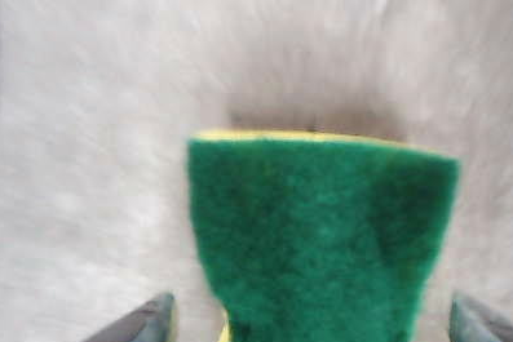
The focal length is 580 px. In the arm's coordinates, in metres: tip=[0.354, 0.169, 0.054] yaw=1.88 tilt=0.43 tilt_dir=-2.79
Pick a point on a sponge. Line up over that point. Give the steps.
Sponge: at (319, 229)
Going straight down, the gripper lands at: (313, 303)
Error right in the image ≈ 0.002 m
Error up in the image ≈ 0.018 m
Image right, in the arm's axes = (cos(yaw), sin(yaw)) = (cos(1.88), sin(1.88)) = (-0.304, 0.953)
Image up, in the arm's axes = (-sin(yaw), cos(yaw)) = (-0.953, -0.304)
Move = error right × image right + error up × image up = 0.002 × (-0.304, 0.953) + 0.018 × (-0.953, -0.304) = (-0.018, -0.004) m
New position = tip + move = (0.354, 0.169) + (-0.018, -0.004) = (0.336, 0.165) m
Length of the move = √((-0.018)² + (-0.004)²) = 0.018 m
Lined up before moving (within 0.02 m)? 0.018 < 0.02, so yes
